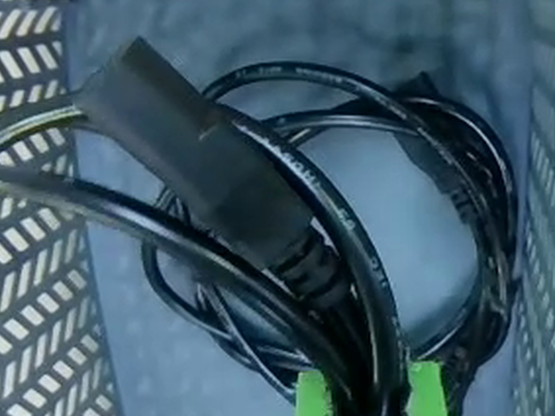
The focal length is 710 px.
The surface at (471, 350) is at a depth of 28.4 cm.
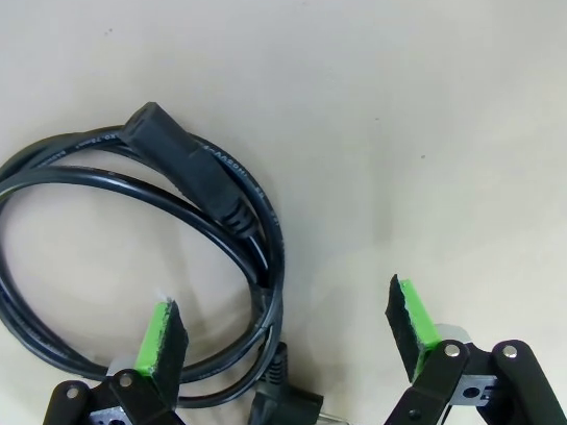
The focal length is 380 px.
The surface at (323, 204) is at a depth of 15.7 cm.
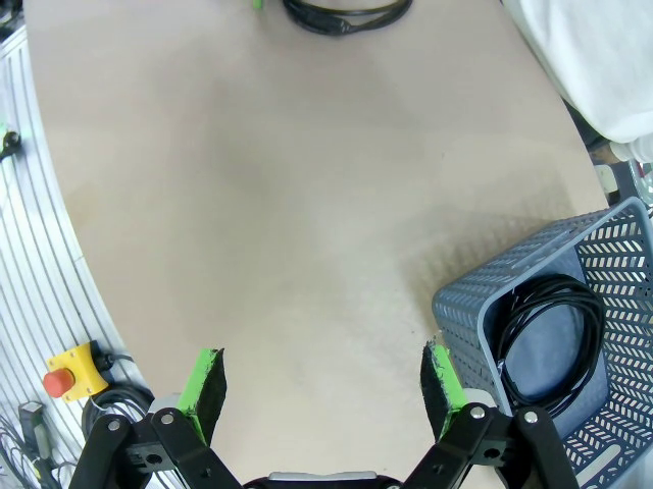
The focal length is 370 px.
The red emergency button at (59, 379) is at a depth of 38.4 cm.
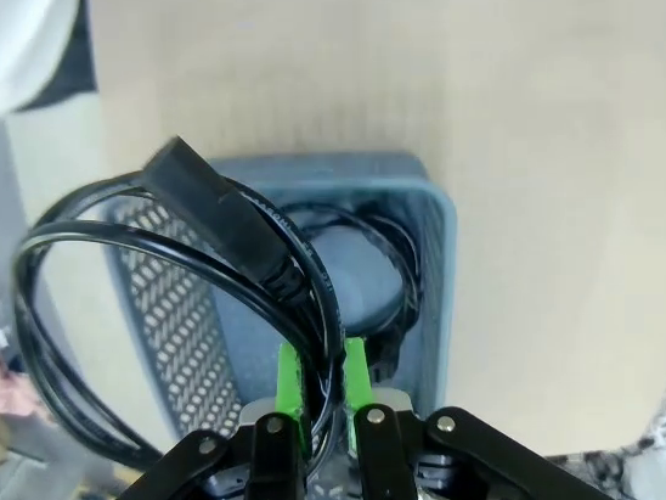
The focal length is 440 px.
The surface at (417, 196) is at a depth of 35.1 cm.
